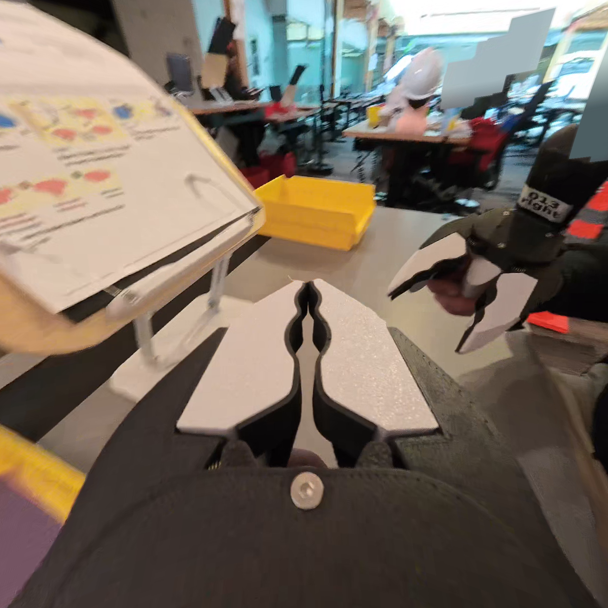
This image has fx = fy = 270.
**Question:** Pixel x=41, y=404 nearer to the lens than pixel x=421, y=116?
**Answer:** Yes.

**Question:** Say the depth of pixel x=582, y=421.
**Answer:** 0.336 metres.

**Question:** Which is closer to where the photo was taken from, pixel x=570, y=442 or pixel x=469, y=163?
**Answer:** Pixel x=570, y=442.

**Question:** Is it the case that pixel x=0, y=513 is closer to the camera than pixel x=245, y=104?
**Answer:** Yes.

